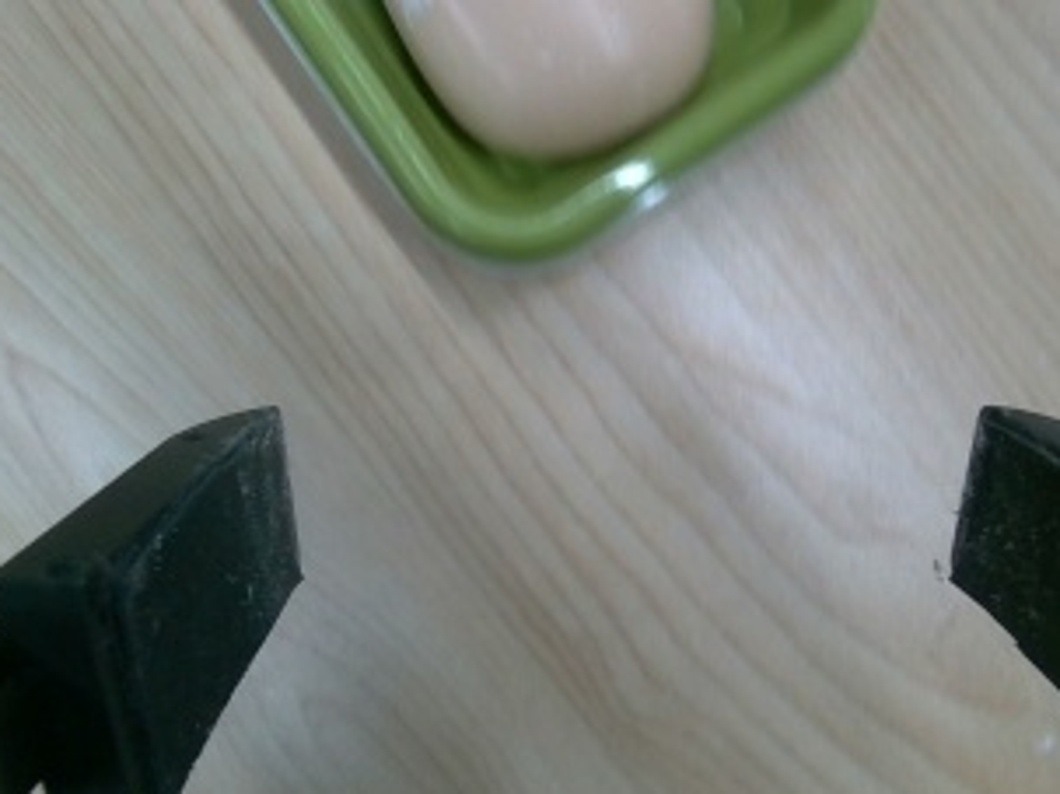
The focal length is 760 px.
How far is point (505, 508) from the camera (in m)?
0.17
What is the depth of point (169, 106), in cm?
15.5
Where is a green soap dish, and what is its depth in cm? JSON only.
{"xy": [516, 208], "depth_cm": 13.5}
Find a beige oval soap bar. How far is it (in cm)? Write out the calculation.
Position in the image: (554, 75)
Edges: (428, 78), (697, 78)
Apparent size = 697 - 428 = 269 px
Real size: about 4.7 cm
Distance from the camera = focal length * real size / apparent size = 760 * 4.7 / 269 = 13.3 cm
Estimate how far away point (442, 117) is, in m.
0.14
